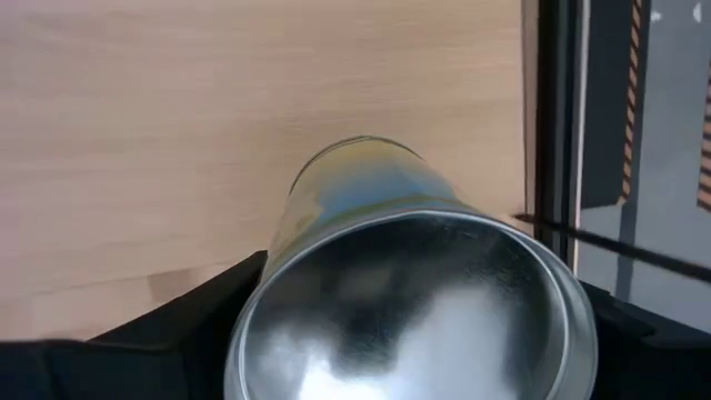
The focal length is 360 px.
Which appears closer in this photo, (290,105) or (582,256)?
(290,105)

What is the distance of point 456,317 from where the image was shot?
0.289ft

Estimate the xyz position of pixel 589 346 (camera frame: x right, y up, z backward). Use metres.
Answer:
(0.045, -0.027, -0.068)

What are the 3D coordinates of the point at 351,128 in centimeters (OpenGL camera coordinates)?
(0.0, 3.9, -19.3)

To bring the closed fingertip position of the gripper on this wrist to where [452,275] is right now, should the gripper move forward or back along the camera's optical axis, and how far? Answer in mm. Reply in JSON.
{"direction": "back", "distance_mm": 23}

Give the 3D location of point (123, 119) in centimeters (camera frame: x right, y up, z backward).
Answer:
(-10.8, 3.9, -17.0)

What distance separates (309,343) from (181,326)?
3.2 centimetres

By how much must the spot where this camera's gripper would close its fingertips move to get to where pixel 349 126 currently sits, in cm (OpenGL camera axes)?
(-1.2, 5.9, -8.3)

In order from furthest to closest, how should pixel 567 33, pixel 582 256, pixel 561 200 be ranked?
pixel 582 256
pixel 561 200
pixel 567 33

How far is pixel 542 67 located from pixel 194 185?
0.783 feet

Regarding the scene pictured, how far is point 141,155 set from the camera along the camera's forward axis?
0.572ft

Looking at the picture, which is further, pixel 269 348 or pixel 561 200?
pixel 561 200

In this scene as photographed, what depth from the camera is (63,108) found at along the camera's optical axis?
0.540ft

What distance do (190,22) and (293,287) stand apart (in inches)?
5.90

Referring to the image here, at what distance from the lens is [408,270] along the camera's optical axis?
8.6 cm

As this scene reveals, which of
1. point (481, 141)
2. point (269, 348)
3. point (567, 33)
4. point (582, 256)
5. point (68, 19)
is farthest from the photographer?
point (582, 256)

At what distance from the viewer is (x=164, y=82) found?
0.17 m

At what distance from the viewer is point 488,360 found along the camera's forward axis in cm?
8.9

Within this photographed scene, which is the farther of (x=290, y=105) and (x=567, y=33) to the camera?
(x=567, y=33)

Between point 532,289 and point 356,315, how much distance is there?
0.137 feet

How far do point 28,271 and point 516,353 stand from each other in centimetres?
21.4

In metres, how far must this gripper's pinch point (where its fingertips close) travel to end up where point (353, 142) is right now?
0.10

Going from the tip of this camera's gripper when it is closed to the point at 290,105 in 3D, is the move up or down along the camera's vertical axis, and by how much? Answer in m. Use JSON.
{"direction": "up", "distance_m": 0.068}

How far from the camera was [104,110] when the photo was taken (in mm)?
168

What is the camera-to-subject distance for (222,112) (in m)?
0.18

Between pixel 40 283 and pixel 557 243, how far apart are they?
12.50 inches

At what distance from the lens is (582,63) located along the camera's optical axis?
24.6 cm
